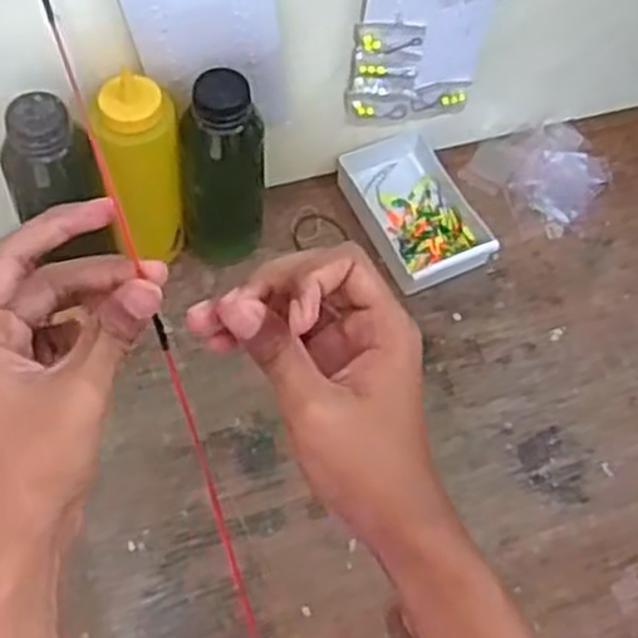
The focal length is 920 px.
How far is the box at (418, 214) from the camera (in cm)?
80.7
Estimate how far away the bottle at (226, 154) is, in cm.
71.3
